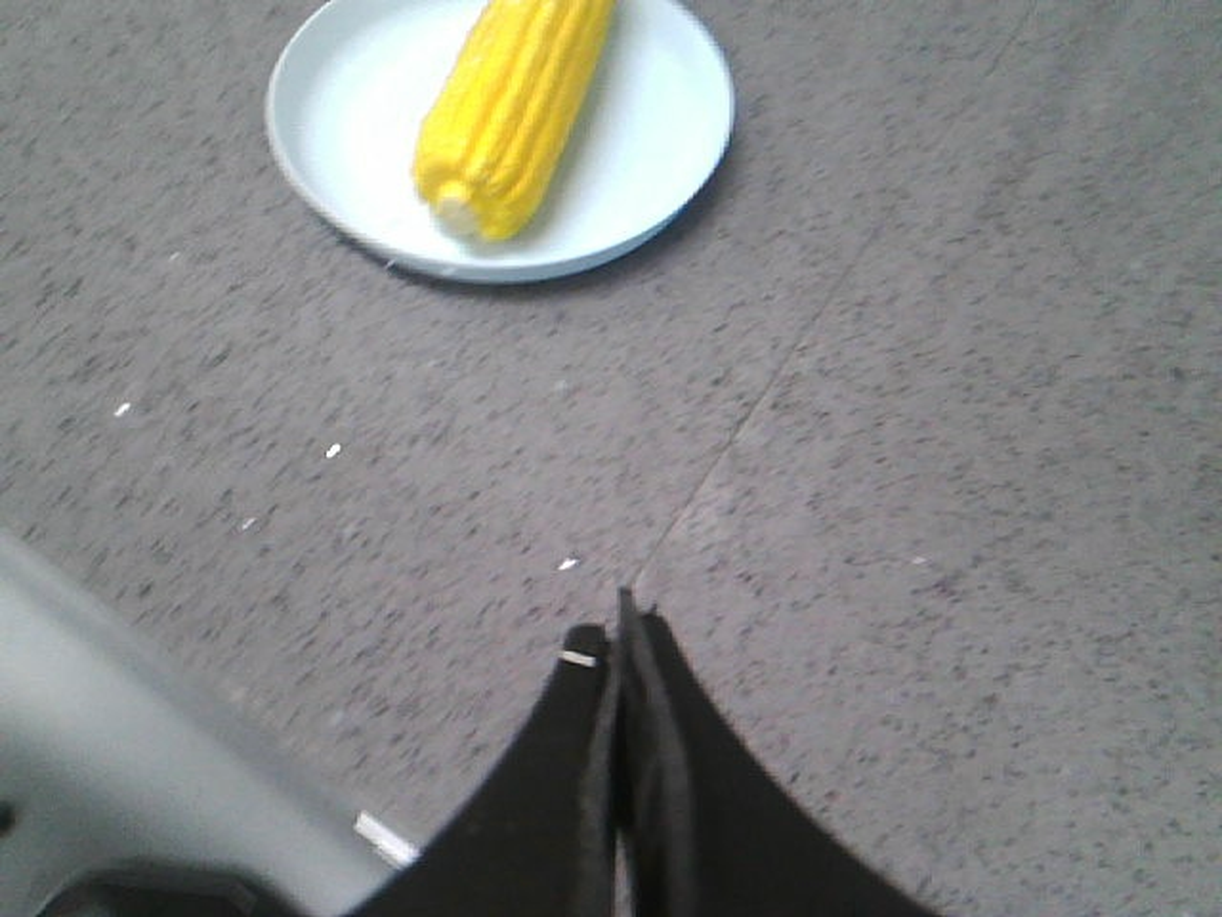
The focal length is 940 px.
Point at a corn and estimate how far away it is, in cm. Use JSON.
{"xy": [510, 113], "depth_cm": 33.8}
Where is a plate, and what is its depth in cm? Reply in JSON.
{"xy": [661, 144], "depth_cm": 39.6}
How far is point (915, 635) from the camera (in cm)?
29.2
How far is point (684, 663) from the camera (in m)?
0.101
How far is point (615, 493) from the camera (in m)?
0.312
